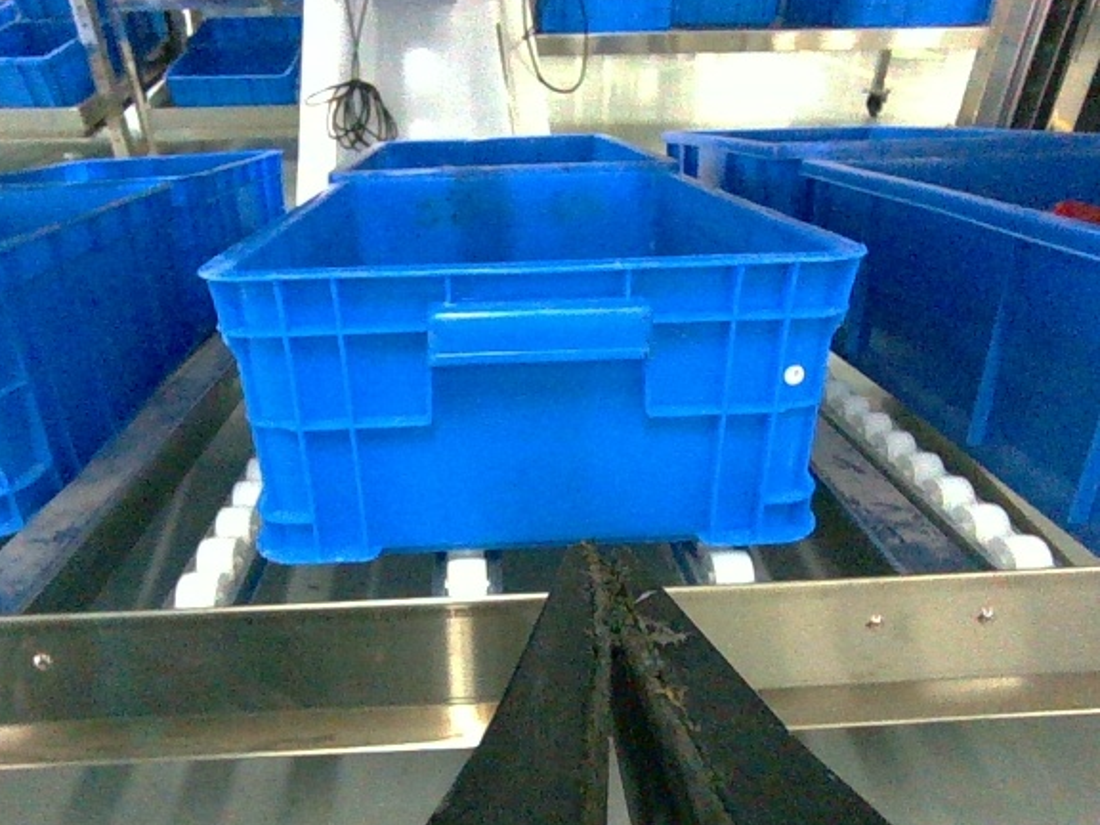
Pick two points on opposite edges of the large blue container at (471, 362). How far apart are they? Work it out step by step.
True size ~ 28.2 cm
Opposite edges: (242, 373), (827, 347)
Apparent size = sqrt((827 - 242)**2 + (373 - 347)**2) = 586 px
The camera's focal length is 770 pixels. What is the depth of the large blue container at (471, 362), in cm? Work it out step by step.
Depth = focal length * true size / apparent size = 770 * 28.2 / 586 = 37.1 cm
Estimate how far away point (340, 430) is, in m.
0.38
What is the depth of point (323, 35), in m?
1.55
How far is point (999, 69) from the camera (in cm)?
117.2
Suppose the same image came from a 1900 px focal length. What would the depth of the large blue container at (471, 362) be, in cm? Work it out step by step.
Depth = focal length * true size / apparent size = 1900 * 28.2 / 586 = 91.4 cm
